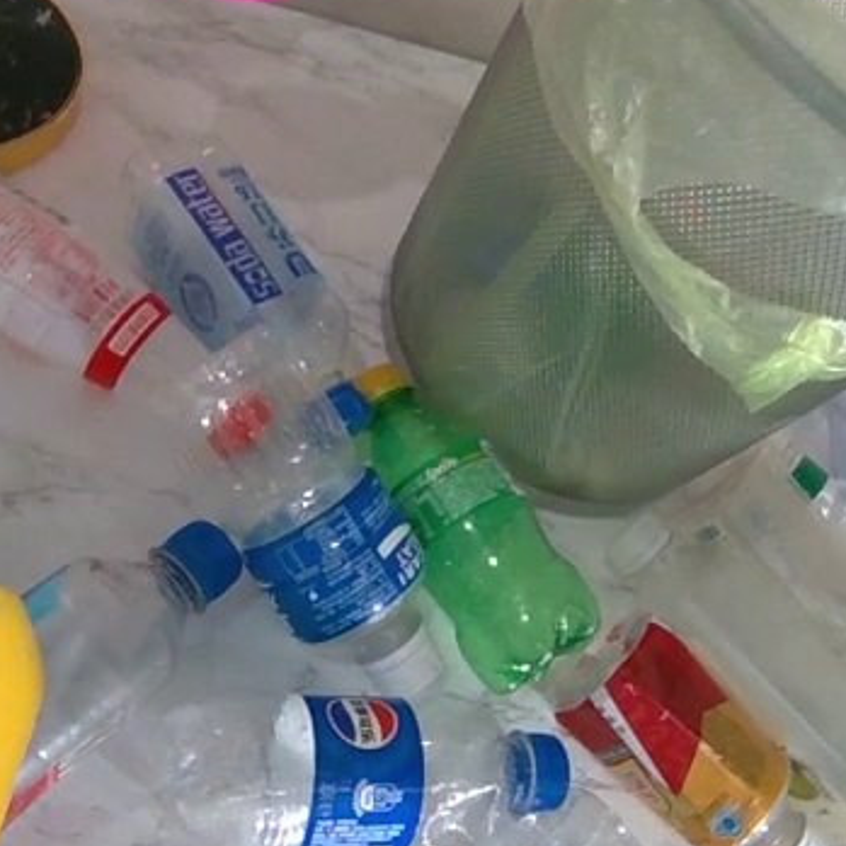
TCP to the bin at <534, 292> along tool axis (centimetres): 28
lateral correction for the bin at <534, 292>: right
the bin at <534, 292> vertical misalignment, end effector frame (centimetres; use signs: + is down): 10
